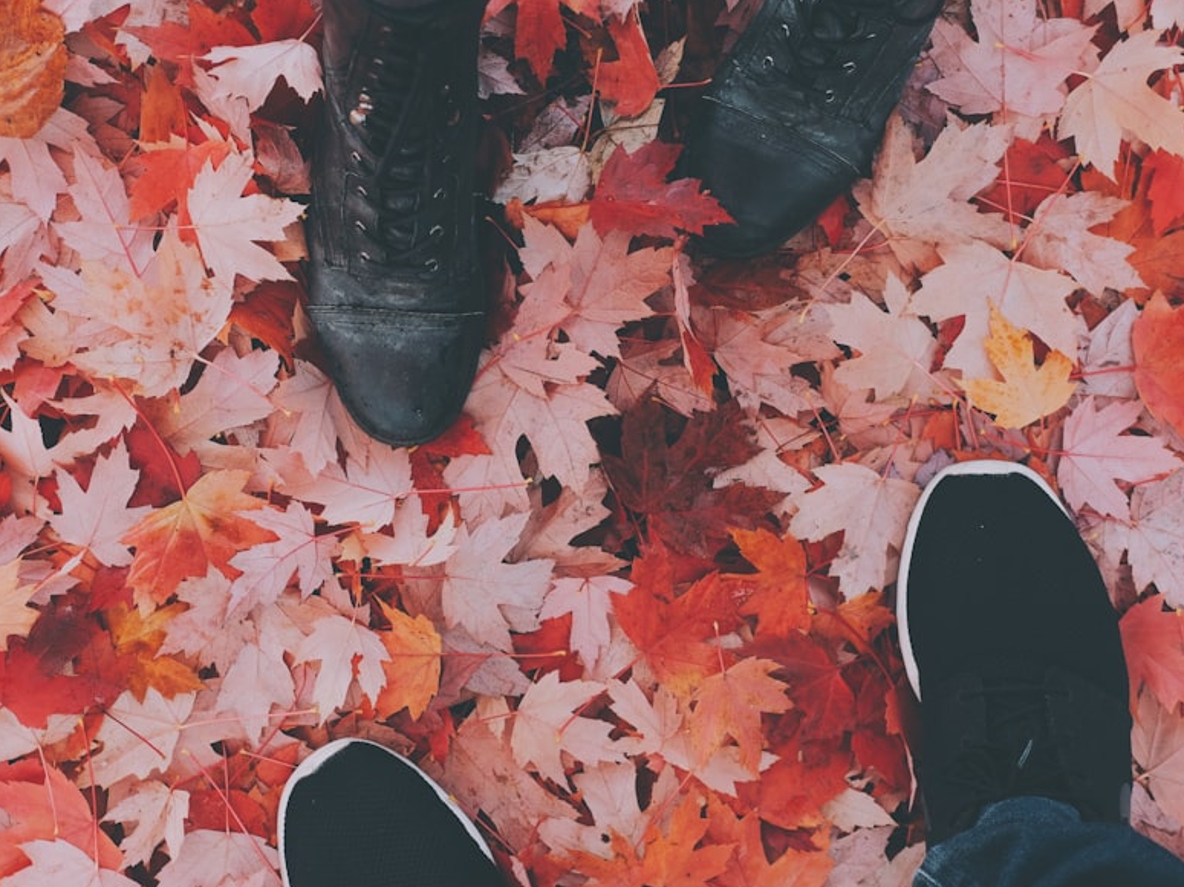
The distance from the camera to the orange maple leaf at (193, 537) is 57.5 centimetres.
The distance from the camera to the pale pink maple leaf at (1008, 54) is 58.5 centimetres.
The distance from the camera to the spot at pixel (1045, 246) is 58.7 centimetres.
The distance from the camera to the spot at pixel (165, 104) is 57.0 centimetres.
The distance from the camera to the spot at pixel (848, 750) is 60.1 centimetres.
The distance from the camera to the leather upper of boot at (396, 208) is 52.9 centimetres.
